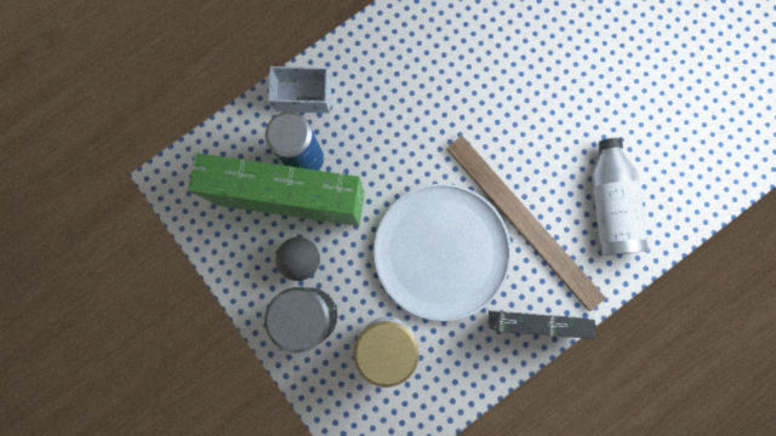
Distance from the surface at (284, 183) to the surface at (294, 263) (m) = 0.11
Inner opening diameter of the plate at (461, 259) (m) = 0.17
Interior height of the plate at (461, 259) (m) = 0.01
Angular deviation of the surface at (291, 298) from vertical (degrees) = 89
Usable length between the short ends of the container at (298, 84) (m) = 0.07
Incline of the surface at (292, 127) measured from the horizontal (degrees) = 0
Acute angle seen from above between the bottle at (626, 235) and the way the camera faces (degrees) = 1
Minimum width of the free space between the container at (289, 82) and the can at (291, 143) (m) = 0.04
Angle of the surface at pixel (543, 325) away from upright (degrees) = 90
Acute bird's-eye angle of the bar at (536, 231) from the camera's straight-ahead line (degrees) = 37
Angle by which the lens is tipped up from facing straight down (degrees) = 7
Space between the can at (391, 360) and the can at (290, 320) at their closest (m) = 0.03
